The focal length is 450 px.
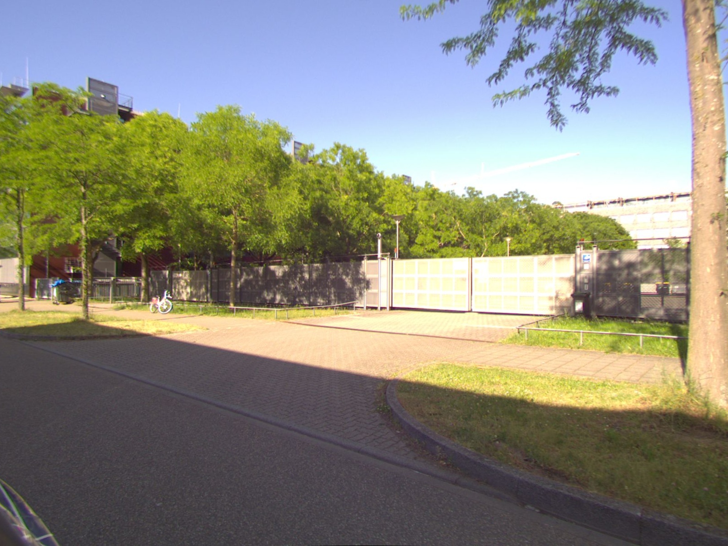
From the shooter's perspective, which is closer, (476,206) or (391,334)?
(391,334)

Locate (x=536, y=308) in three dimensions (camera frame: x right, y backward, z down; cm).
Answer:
(605, -1588, 121)

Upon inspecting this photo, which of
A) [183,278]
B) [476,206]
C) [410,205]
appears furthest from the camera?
[476,206]

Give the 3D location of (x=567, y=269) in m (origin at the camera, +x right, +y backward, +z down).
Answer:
(6.86, -15.25, -0.12)

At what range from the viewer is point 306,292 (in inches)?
927

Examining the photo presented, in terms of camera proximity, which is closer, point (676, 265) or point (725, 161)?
point (725, 161)

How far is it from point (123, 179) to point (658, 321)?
650 inches

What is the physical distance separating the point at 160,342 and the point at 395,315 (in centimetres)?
855

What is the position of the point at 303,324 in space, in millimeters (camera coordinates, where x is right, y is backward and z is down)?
(-1910, -14412, 1573)

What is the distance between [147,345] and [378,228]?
550 inches

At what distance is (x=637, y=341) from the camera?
876 centimetres

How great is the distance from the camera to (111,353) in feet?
31.3

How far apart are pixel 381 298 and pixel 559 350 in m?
12.0

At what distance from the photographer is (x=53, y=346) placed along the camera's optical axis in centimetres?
1070

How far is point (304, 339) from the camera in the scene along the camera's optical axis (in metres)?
10.8

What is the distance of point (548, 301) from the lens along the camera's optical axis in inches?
616

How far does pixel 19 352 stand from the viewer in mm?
9774

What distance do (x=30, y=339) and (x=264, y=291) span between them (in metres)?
14.2

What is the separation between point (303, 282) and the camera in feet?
78.0

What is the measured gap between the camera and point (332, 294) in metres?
22.3

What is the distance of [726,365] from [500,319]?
7.80m

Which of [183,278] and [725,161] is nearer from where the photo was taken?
[725,161]

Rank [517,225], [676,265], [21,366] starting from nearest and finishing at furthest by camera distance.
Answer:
[21,366], [676,265], [517,225]
